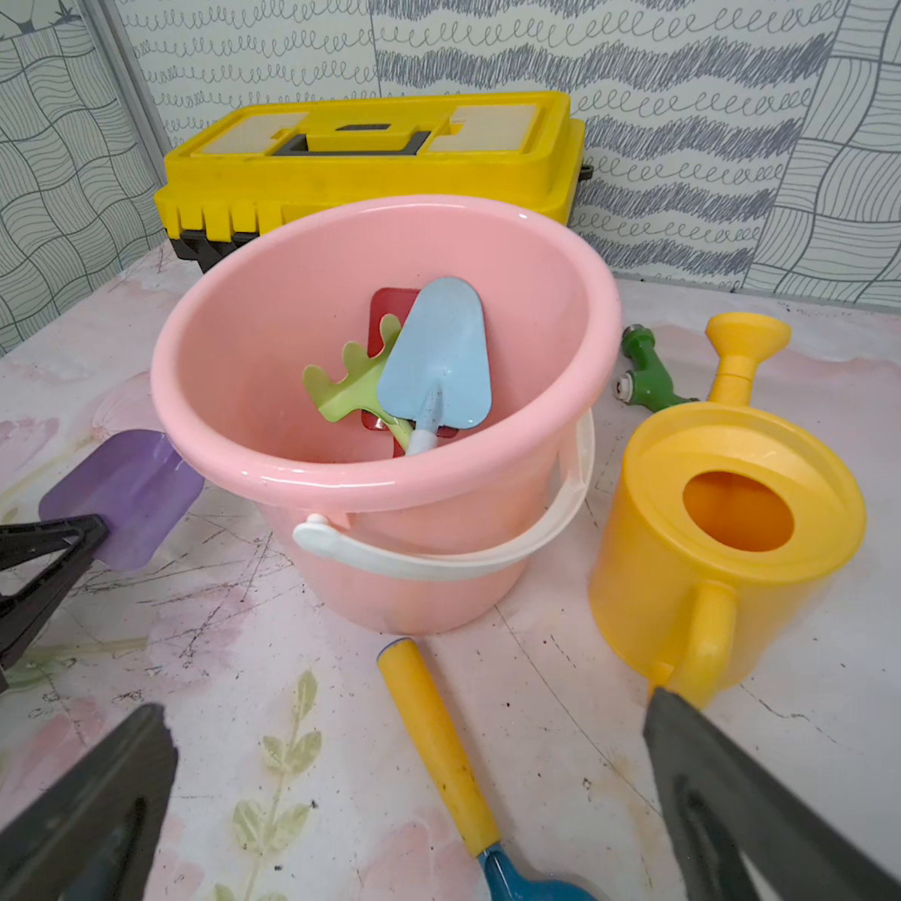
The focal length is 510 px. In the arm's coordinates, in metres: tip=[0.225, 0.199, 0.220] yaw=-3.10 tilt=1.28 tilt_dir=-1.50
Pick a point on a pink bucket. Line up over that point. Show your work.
Pink bucket: at (412, 536)
Where the gripper would land: (456, 900)
Gap right in the picture ~ -0.004 m
Gap up in the picture ~ 0.086 m
Picture right, in the arm's axes = (cos(yaw), sin(yaw)) = (cos(-3.10), sin(-3.10)) = (-0.999, -0.042)
Picture up, in the arm's axes = (-sin(yaw), cos(yaw)) = (0.042, -0.999)
Move = gap right * picture right + gap up * picture up = -0.004 * (-0.999, -0.042) + 0.086 * (0.042, -0.999) = (0.008, -0.086) m
New position = tip + move = (0.225, 0.199) + (0.008, -0.086) = (0.233, 0.113) m
Length of the move = sqrt(0.008**2 + (-0.086)**2) = 0.086 m
Lined up before moving (within 0.02 m)? 0.086 >= 0.02, so no
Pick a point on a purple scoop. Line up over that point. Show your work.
Purple scoop: at (132, 483)
Where the gripper would land: (456, 900)
Gap right in the picture ~ -0.188 m
Gap up in the picture ~ 0.180 m
Picture right, in the arm's axes = (cos(yaw), sin(yaw)) = (cos(-3.10), sin(-3.10)) = (-0.999, -0.042)
Picture up, in the arm's axes = (-sin(yaw), cos(yaw)) = (0.042, -0.999)
Move = gap right * picture right + gap up * picture up = -0.188 * (-0.999, -0.042) + 0.180 * (0.042, -0.999) = (0.195, -0.172) m
New position = tip + move = (0.225, 0.199) + (0.195, -0.172) = (0.420, 0.027) m
Length of the move = sqrt(0.195**2 + (-0.172)**2) = 0.260 m
Lined up before moving (within 0.02 m)? 0.260 >= 0.02, so no
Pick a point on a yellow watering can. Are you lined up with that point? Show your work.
Yellow watering can: at (737, 514)
Where the gripper would land: (456, 900)
Gap right in the picture ~ 0.146 m
Gap up in the picture ~ 0.118 m
Picture right, in the arm's axes = (cos(yaw), sin(yaw)) = (cos(-3.10), sin(-3.10)) = (-0.999, -0.042)
Picture up, in the arm's axes = (-sin(yaw), cos(yaw)) = (0.042, -0.999)
Move = gap right * picture right + gap up * picture up = 0.146 * (-0.999, -0.042) + 0.118 * (0.042, -0.999) = (-0.141, -0.124) m
New position = tip + move = (0.225, 0.199) + (-0.141, -0.124) = (0.084, 0.075) m
Length of the move = sqrt((-0.141)**2 + (-0.124)**2) = 0.188 m
Lined up (within 0.02 m)? 0.188 >= 0.02, so no
